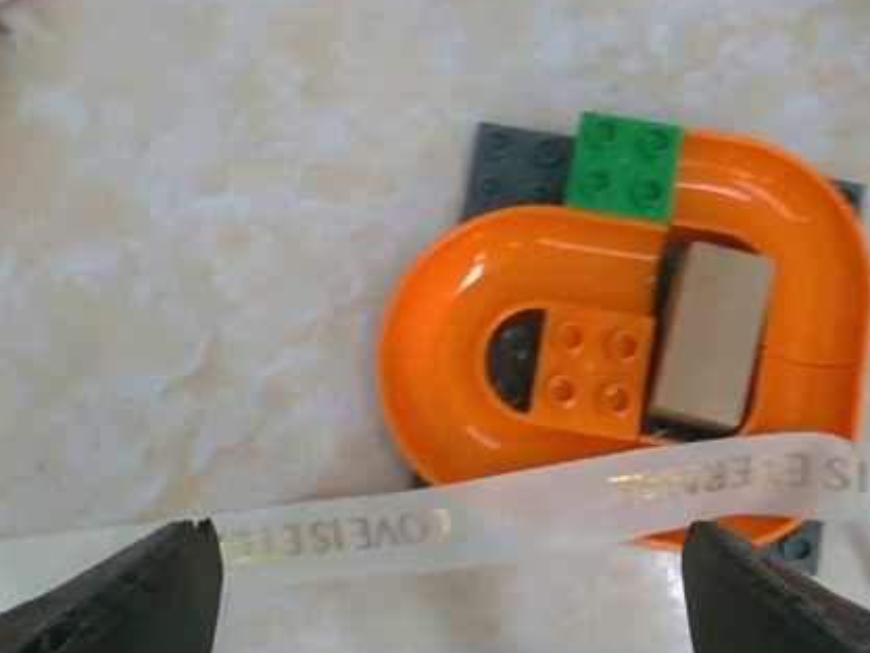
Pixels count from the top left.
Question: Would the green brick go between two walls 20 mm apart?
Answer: No

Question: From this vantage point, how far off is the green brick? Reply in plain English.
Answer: The green brick sits 273 mm from the camera.

